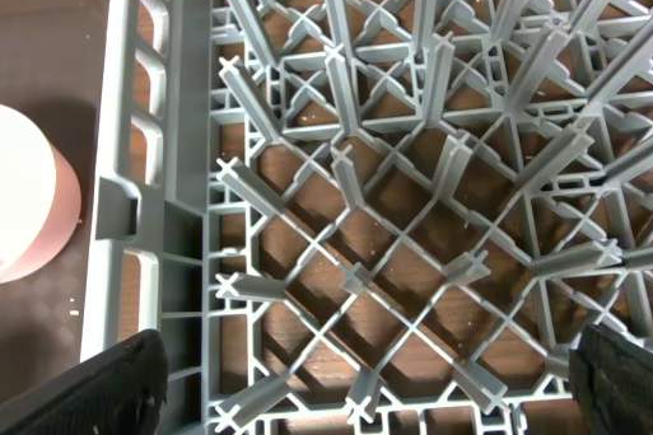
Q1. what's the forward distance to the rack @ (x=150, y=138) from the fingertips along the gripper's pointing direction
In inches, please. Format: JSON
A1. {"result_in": 5.9}

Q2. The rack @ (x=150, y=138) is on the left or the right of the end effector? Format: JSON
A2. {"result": "left"}

